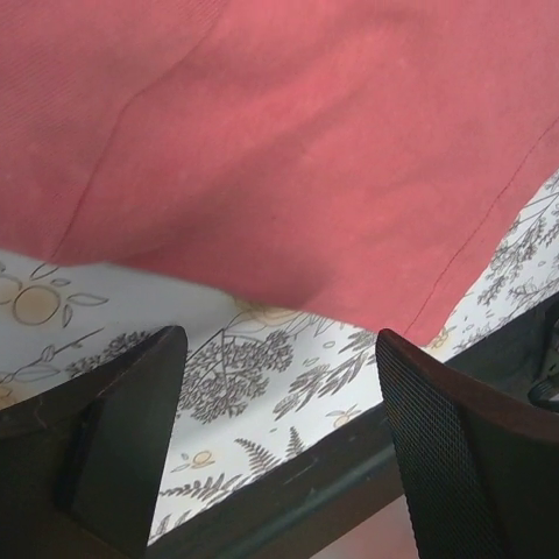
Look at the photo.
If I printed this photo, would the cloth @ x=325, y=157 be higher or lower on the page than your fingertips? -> higher
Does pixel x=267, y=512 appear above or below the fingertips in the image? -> below
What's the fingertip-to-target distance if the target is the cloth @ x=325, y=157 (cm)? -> 5.9 centimeters
